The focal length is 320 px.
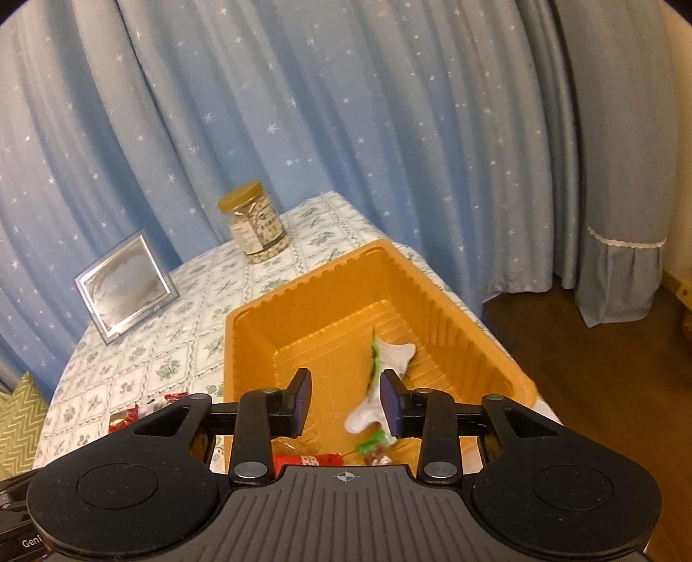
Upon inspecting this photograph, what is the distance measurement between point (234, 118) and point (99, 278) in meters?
0.52

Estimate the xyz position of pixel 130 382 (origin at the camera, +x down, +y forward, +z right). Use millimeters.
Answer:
(142, 455, -368)

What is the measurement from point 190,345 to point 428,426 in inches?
18.97

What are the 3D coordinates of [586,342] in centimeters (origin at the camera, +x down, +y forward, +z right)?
(16.7, 101.2, 95.1)

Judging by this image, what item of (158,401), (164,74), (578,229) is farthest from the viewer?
(578,229)

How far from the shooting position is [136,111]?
57.1 cm

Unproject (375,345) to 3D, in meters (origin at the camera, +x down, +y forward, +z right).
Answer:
(0.042, 0.298, 0.028)

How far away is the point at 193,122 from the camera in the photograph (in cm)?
67.3

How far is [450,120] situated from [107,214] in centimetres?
105.6

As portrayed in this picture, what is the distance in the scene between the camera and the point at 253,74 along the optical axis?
630 millimetres

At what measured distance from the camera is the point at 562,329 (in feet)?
3.62

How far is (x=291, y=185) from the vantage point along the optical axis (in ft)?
2.65

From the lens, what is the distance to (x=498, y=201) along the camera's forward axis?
1084 millimetres

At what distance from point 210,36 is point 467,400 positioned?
929mm

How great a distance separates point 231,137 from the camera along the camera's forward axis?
75.2 cm

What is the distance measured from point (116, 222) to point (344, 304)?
78.2cm

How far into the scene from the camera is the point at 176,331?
20.71 inches

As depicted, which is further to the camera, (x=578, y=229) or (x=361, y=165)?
(x=578, y=229)

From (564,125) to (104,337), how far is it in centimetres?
147.4

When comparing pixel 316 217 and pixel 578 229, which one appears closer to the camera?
pixel 316 217

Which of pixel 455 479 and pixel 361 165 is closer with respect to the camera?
pixel 455 479

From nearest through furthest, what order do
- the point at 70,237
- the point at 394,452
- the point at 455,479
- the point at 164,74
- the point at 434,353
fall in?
the point at 455,479 → the point at 394,452 → the point at 434,353 → the point at 164,74 → the point at 70,237

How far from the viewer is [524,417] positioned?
0.07 m
